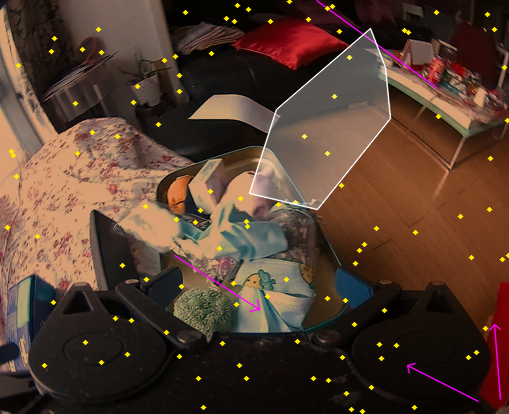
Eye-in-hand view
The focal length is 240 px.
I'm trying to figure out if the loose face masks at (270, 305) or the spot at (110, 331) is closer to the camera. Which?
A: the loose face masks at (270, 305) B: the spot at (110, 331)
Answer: B
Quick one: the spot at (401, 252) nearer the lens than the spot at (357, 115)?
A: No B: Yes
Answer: B
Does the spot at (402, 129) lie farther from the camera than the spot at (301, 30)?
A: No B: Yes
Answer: B
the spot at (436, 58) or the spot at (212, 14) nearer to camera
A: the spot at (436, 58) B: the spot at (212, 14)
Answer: A
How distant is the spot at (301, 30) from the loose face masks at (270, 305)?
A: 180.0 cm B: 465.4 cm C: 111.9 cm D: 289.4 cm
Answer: C
